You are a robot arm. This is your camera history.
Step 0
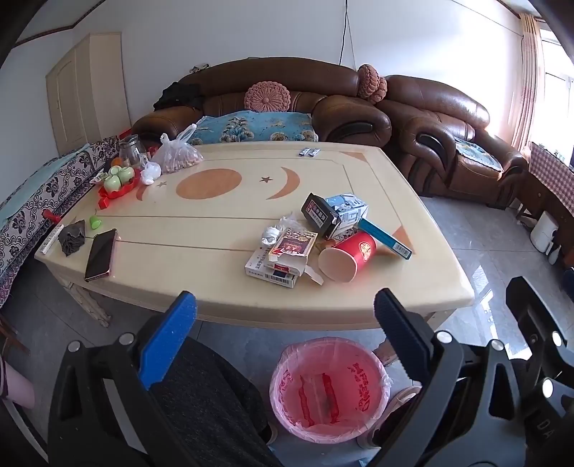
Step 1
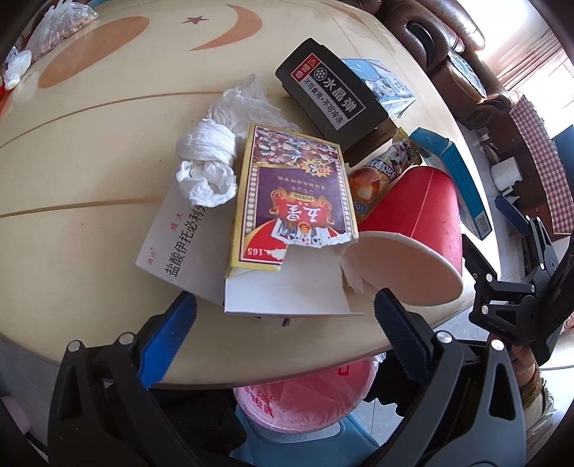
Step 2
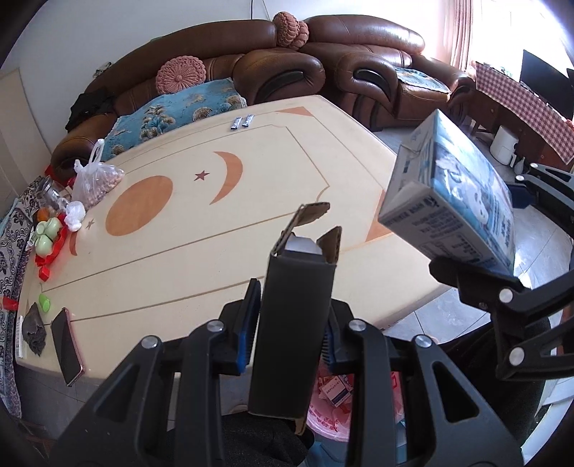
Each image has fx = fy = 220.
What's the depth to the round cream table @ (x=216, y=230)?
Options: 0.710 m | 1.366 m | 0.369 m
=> 0.369 m
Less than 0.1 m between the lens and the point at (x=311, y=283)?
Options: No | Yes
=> Yes
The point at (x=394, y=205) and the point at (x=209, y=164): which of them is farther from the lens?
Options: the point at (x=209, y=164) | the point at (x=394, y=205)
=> the point at (x=209, y=164)
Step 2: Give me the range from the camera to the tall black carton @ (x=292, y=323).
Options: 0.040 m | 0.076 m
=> 0.076 m
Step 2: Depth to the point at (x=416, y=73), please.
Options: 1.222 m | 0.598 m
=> 1.222 m
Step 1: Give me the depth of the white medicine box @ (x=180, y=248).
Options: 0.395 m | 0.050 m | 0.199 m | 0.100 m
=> 0.100 m
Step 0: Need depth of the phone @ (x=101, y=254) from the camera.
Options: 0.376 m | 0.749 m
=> 0.376 m
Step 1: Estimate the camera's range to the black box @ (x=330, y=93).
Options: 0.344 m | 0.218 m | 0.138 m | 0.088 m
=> 0.138 m
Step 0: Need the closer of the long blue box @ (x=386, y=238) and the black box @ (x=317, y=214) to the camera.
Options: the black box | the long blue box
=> the long blue box
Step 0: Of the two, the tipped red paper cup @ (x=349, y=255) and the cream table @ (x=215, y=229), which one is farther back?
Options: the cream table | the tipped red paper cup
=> the cream table
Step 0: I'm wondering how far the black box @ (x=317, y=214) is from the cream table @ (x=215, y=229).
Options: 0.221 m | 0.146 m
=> 0.221 m
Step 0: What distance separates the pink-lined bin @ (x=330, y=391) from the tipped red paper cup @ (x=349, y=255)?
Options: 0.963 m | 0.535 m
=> 0.535 m
